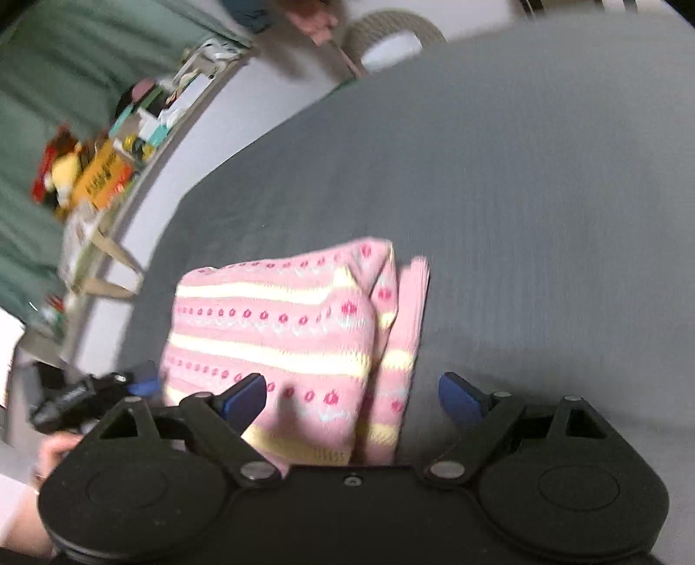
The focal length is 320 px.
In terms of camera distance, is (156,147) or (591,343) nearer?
(591,343)

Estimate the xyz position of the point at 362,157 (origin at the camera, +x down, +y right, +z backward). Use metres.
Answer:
(-0.144, 0.008, -0.301)

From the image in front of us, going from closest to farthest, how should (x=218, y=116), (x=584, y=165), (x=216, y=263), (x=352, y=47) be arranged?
(x=584, y=165), (x=216, y=263), (x=218, y=116), (x=352, y=47)

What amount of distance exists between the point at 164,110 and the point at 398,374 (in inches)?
44.05

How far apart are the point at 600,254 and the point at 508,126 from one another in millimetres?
131

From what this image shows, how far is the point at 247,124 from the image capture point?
38.81 inches

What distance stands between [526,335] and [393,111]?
27.6 cm

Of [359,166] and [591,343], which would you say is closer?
[591,343]

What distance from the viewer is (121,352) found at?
24.70 inches

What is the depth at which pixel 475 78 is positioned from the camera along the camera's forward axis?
0.811ft

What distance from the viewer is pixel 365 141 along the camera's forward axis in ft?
1.018

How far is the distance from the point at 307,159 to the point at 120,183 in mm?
942

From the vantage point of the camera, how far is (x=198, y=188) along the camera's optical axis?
0.705m

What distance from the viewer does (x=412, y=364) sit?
172mm

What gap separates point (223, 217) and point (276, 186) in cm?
14.0

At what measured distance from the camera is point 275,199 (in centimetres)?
38.1

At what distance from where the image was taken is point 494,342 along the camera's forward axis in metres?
0.154

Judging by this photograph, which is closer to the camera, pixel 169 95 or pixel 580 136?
pixel 580 136

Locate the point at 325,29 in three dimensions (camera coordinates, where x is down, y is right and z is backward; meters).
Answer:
(-1.017, -0.107, -0.886)

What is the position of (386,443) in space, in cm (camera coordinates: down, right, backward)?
(7.3, 1.7, -15.4)

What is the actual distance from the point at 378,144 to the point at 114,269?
73.3 cm

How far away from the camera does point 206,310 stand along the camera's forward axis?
258 millimetres

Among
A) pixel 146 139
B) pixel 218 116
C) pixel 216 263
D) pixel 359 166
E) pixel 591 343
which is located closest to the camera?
pixel 591 343
